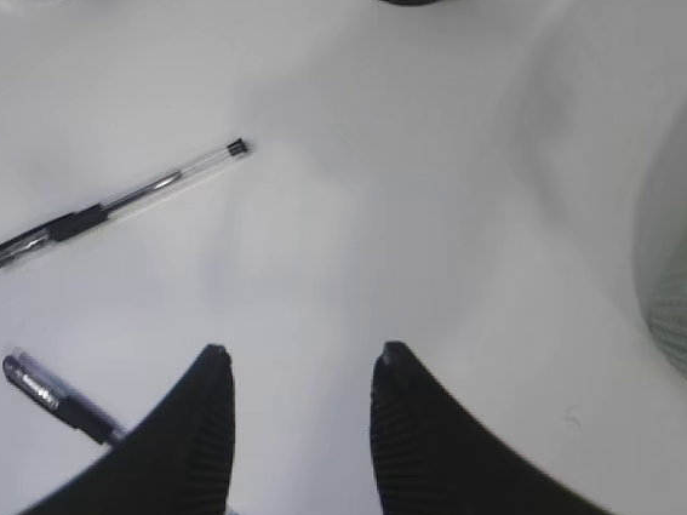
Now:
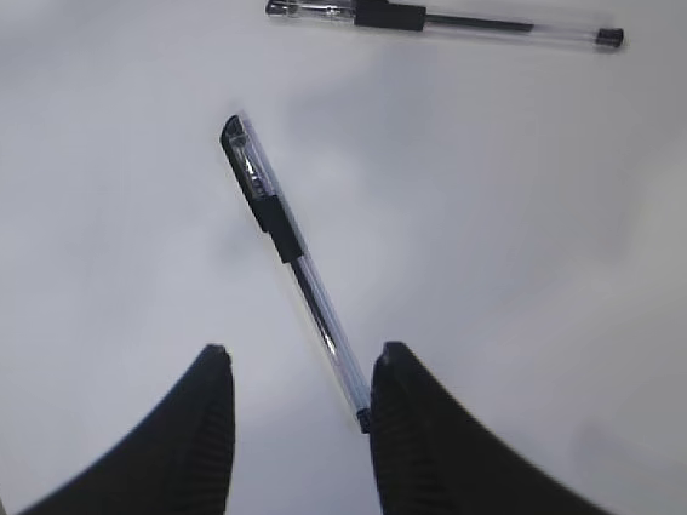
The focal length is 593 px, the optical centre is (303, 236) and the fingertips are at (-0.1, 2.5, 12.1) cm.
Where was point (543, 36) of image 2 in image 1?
[193, 173]
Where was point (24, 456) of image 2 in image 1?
out of view
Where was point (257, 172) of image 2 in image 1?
[46, 387]
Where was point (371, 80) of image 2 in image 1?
[95, 272]
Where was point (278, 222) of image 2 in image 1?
[79, 415]
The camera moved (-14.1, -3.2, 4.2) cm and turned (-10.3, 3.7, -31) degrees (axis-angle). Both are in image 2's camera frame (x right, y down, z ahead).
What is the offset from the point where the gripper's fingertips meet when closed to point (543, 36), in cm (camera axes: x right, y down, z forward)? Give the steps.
Same point in image 1: (193, 173)
Lens distortion: small
Corrected for the turn = (193, 173) rotated by (10.3, -3.7, 31) degrees = (229, 4)
Parallax in x = 229 − 543 = -314 px
Pixels from centre = 229 − 303 = -74 px
Depth = (focal length × move right − pixels from centre × move ahead) ÷ parallax = (593 × (-14.1) − (-74) × 4.2) ÷ (-314) = (-8361.3 − (-310.8)) ÷ (-314) = -8050.5 ÷ (-314) = 25.6 cm
Right of the camera ≈ 10.2 cm
Down from the camera ≈ -8.5 cm
From the fingertips = (right, down, depth) − fingertips = (10.2, -8.5, 25.6) − (-0.1, 2.5, 12.1) = (10.3, -11.0, 13.5) cm
Would closing now pinch that exact spot? no
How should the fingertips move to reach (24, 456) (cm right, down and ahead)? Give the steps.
Same point in image 1: out of view, so can't triangulate
Estimated depth ≈ 28.1 cm
Right of the camera ≈ -13.1 cm
Down from the camera ≈ 10.3 cm
From the fingertips = (right, down, depth) − fingertips = (-13.1, 10.3, 28.1) − (-0.1, 2.5, 12.1) = (-13.0, 7.8, 16.0) cm
Would closing now pinch that exact spot? no
